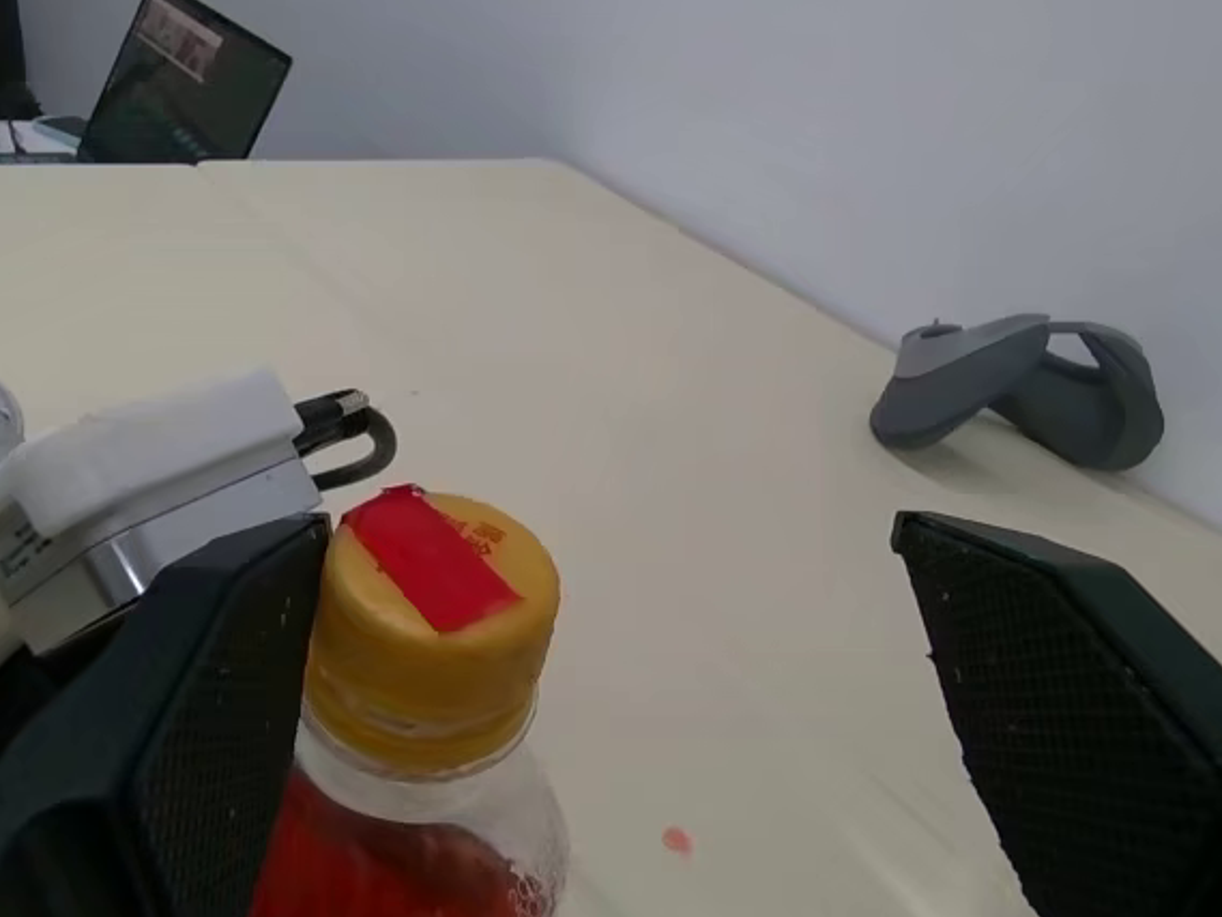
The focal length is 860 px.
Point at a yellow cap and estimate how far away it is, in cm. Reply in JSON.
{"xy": [424, 696], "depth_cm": 9.2}
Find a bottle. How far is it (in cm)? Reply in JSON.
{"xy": [419, 851], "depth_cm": 10.8}
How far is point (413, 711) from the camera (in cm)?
9.4
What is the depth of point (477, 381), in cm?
47.8
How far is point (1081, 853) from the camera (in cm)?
7.0
